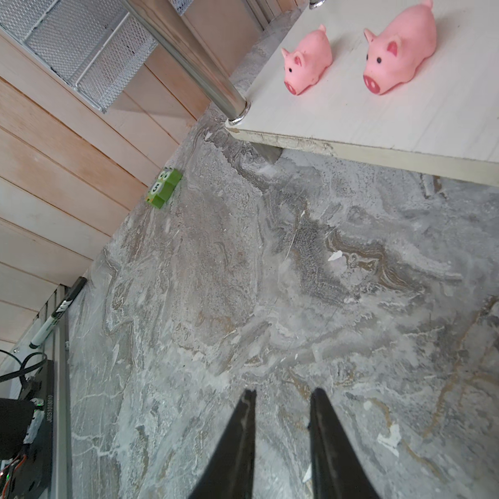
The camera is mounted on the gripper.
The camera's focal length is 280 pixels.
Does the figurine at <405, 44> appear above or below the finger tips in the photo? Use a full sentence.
In the photo, the figurine at <405, 44> is above the finger tips.

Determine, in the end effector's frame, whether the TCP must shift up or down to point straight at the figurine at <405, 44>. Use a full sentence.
For pointing at the figurine at <405, 44>, the required vertical shift in the gripper's own frame is up.

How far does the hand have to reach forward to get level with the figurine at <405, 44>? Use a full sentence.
The forward offset of the figurine at <405, 44> from the gripper's fingertips along the tool axis is 132mm.

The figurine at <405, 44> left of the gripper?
no

